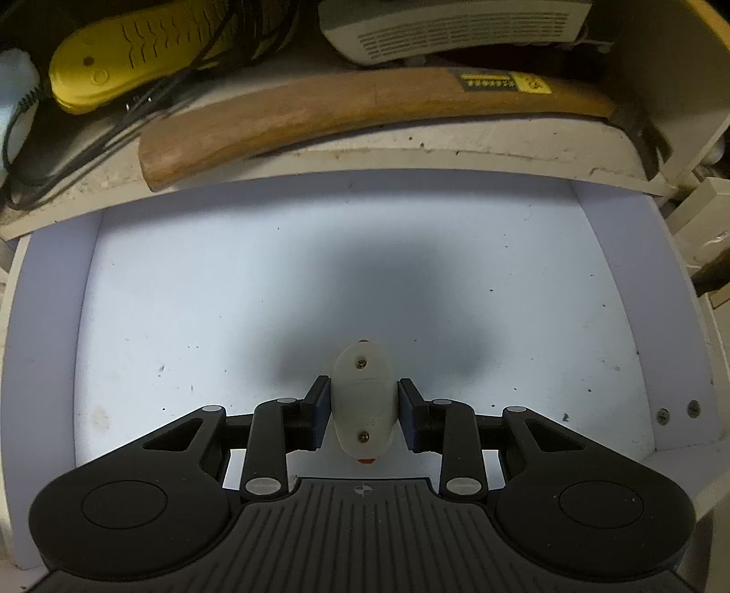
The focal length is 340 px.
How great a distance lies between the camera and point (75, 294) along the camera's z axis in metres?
0.164

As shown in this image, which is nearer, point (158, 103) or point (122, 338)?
point (158, 103)

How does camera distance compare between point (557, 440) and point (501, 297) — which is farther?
point (501, 297)

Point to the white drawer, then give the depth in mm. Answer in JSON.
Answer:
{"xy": [183, 297], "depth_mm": 182}

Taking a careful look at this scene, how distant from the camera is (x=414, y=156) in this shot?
132 millimetres

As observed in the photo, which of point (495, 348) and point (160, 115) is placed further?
point (495, 348)

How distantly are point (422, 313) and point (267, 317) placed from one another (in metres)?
0.087

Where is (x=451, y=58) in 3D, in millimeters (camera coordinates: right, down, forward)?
(52, -144, 153)

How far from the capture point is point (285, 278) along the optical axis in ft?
0.631

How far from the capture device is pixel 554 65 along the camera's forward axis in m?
0.152

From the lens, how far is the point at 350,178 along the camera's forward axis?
22.3 cm

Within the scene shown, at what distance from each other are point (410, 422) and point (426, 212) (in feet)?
0.508

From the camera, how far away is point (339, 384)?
13.5cm

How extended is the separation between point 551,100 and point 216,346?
22.8 cm

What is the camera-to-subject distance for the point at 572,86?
0.141 m

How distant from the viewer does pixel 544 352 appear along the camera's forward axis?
0.626 ft

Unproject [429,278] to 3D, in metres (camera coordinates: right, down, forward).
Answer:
(0.040, -0.018, 0.201)

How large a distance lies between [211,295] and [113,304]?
0.071m
